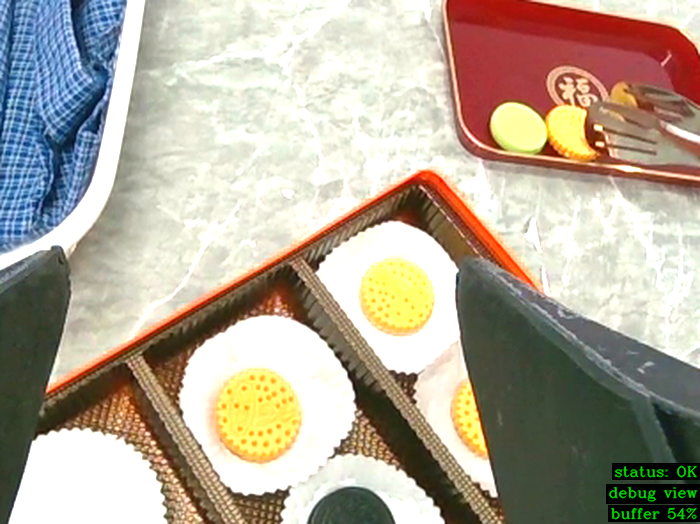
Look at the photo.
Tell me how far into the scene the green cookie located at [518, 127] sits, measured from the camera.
20.6 inches

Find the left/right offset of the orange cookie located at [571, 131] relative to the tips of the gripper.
8.6 inches to the right

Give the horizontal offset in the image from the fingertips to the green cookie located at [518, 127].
6.9 inches to the right

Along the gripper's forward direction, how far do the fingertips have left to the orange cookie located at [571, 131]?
11.5 inches

